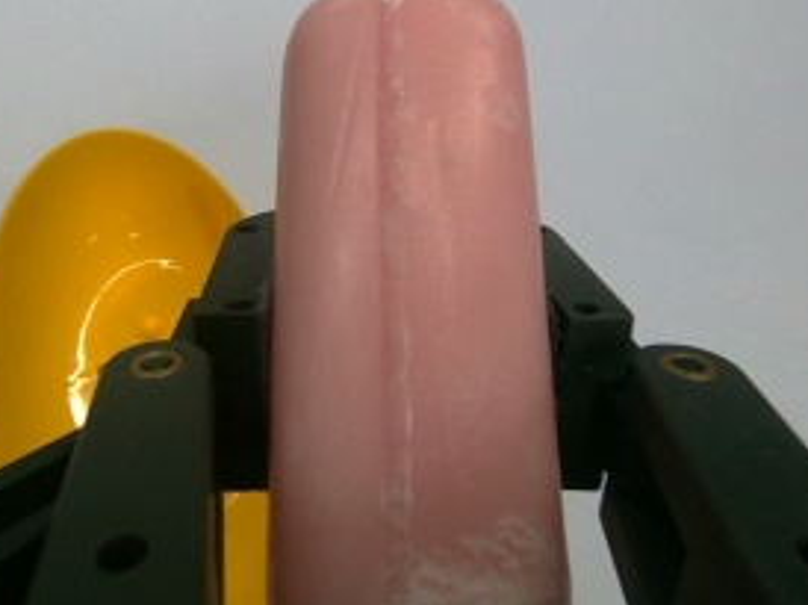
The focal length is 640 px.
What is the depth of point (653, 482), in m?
0.07
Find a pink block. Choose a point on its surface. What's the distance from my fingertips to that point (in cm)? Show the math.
Where the fingertips would meet: pixel (373, 253), depth ≈ 10.8 cm
Pink block: pixel (417, 485), depth ≈ 6.8 cm
Ahead = object depth - fingertip depth = 6.8 - 10.8 = -4.0 cm
Right of the fingertips ≈ 0.3 cm
Down from the fingertips ≈ 2.6 cm
Total distance = √(ahead² + right² + down²) = √((-4.0)² + 0.3² + 2.6²) = 4.8 cm
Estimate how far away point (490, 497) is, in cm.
6.8
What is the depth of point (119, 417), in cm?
6.7
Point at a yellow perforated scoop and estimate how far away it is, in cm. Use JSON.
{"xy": [122, 213], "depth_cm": 17.7}
